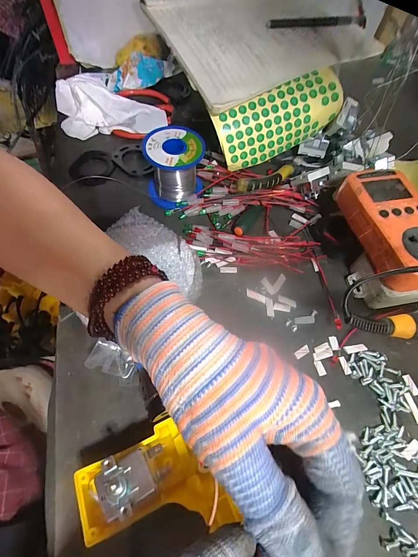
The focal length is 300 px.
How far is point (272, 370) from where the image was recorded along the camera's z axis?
13.6 cm

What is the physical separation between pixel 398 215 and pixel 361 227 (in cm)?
3.3

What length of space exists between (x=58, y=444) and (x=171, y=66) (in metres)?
0.495

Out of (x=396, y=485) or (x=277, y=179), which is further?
(x=277, y=179)

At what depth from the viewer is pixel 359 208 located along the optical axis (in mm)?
292

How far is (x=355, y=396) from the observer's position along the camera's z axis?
262mm

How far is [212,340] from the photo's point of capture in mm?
140

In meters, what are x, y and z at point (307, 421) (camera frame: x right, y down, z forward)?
(0.044, 0.063, 0.130)

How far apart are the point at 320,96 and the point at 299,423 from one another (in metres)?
0.373

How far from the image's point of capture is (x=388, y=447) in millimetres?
242

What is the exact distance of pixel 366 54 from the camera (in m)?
0.386

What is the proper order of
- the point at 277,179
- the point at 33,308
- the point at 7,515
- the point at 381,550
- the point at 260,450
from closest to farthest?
1. the point at 260,450
2. the point at 381,550
3. the point at 7,515
4. the point at 277,179
5. the point at 33,308

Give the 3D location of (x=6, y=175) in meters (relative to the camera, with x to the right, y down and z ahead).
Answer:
(-0.129, -0.066, 0.188)

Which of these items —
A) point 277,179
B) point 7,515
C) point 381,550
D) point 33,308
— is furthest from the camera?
point 33,308

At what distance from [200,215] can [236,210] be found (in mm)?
43

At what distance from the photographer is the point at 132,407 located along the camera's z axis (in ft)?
0.803

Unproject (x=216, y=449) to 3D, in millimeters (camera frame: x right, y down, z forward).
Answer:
(3, 69, 119)

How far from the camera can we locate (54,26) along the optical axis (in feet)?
1.411

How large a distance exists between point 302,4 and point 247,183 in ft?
1.176

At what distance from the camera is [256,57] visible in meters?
0.360

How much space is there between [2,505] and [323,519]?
0.264 m

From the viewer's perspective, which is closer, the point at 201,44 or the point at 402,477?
the point at 402,477

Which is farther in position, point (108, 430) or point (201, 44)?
point (201, 44)
